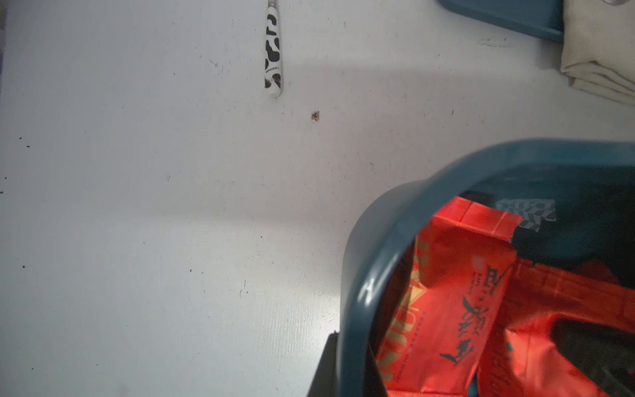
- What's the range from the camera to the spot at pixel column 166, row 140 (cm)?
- Its depth is about 24.6 centimeters.
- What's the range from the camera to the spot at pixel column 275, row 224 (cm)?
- Its depth is about 24.2 centimeters.
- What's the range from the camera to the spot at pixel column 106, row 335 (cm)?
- Its depth is about 24.0 centimeters.
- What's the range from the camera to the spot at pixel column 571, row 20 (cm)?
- Its depth is about 22.7 centimeters.
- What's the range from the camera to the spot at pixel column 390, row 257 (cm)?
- Its depth is about 6.2 centimeters.
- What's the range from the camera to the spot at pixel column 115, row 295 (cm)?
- Its depth is about 24.2 centimeters.
